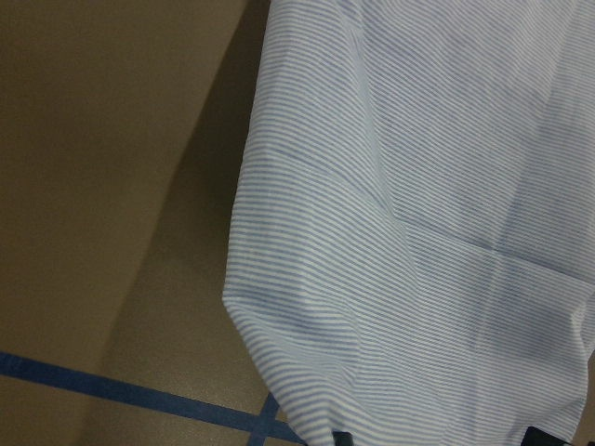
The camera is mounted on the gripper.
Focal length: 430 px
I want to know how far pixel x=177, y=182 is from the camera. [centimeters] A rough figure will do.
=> 21 centimeters from the camera.
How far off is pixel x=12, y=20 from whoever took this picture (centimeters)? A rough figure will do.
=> Maybe 18 centimeters.
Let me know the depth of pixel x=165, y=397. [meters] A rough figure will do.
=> Maybe 0.22 meters.
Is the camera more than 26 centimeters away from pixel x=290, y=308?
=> Nope
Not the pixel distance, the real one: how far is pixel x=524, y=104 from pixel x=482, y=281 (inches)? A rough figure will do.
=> 5 inches or so.
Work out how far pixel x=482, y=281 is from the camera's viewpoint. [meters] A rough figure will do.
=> It's 0.27 meters away.
